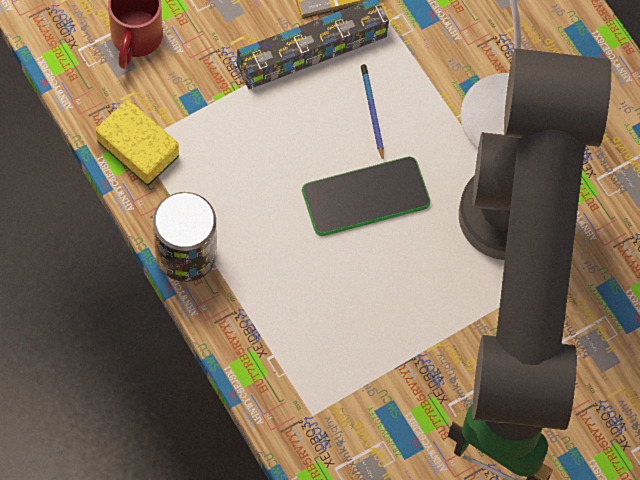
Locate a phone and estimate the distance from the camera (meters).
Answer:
[365,196], 2.808 meters

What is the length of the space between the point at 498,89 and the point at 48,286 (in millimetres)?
1019

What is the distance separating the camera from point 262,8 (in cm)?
290.8

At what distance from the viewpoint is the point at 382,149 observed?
2.834 meters

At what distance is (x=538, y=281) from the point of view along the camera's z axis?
232.2 centimetres

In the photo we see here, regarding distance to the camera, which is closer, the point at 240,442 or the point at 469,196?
the point at 469,196

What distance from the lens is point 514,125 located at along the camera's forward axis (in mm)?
2291

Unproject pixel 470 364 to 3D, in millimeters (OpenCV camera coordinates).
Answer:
(179, 148, 2742)

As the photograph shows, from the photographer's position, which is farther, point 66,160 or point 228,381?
point 66,160

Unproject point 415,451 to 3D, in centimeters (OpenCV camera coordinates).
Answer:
(11.2, 24.7, 269.9)

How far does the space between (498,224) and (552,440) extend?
0.265 meters

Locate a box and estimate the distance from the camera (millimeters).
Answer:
(312,43), 2842 millimeters

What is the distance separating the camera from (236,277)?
9.092 feet

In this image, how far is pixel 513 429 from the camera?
2400 mm

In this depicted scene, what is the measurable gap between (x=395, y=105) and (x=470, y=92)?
0.094m

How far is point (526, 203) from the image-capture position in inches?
91.05

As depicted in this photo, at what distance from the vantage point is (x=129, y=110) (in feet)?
9.204

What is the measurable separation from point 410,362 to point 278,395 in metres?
0.162

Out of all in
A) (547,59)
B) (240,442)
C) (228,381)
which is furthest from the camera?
(240,442)
